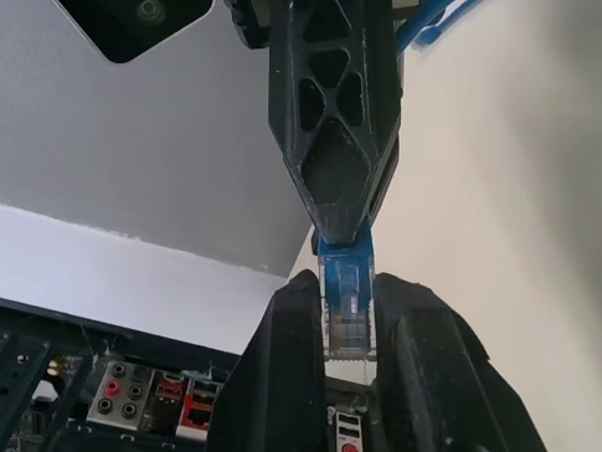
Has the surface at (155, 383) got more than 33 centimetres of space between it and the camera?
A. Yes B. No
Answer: B
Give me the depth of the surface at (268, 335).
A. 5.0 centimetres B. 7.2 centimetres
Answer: B
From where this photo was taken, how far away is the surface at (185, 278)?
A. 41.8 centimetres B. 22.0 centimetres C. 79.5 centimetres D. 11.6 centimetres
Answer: C
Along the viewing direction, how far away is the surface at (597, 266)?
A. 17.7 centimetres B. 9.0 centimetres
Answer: A
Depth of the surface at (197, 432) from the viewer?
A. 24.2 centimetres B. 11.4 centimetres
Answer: A
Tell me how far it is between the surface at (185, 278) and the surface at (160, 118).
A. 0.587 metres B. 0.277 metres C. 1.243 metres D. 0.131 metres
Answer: B
